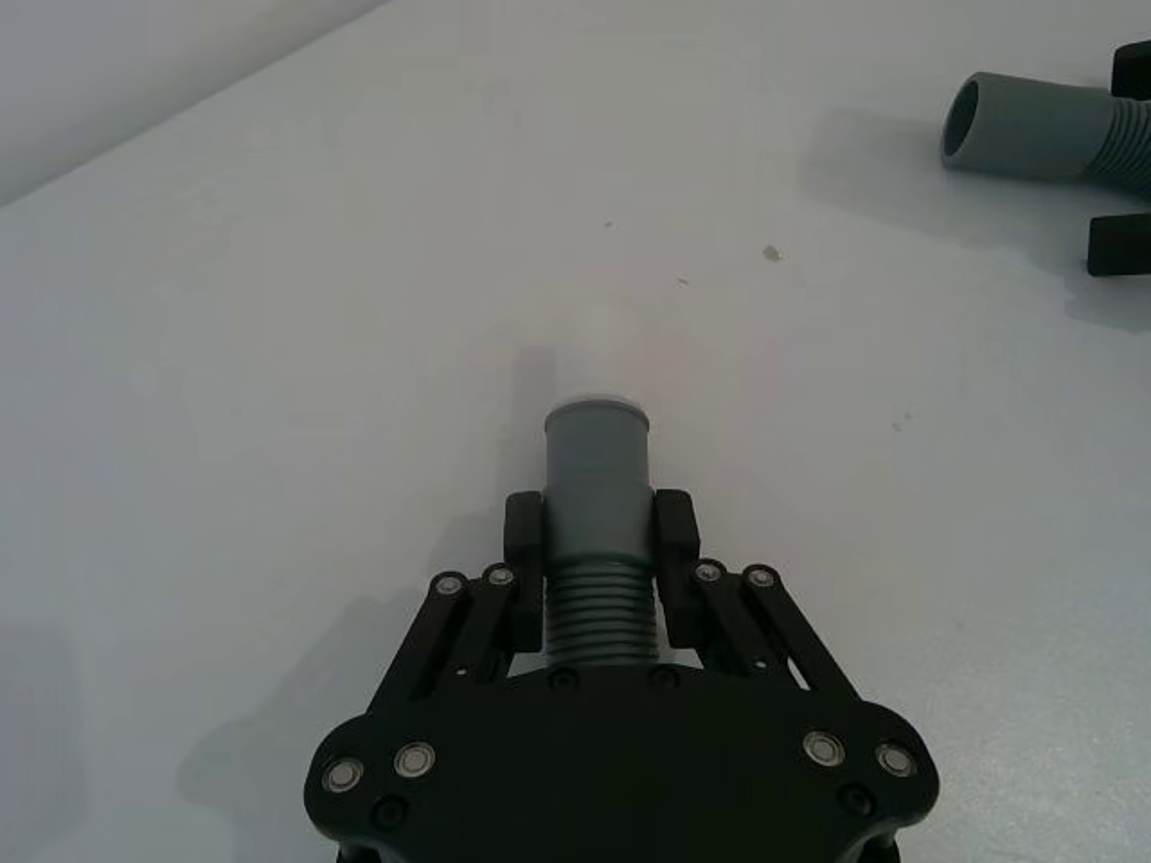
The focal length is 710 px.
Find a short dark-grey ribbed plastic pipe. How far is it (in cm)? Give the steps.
Pixel: (601, 601)
Endpoints: (548, 534), (649, 530)
Size in the image = √((649 - 548)² + (534 - 530)²) = 101 px
Physical size ≈ 2.3 cm
Distance = focal length · physical size / size in the image = 710 · 2.3 / 101 = 16.2 cm
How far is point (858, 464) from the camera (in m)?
0.204
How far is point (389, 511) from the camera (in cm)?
19.8
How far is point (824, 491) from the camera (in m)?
0.199
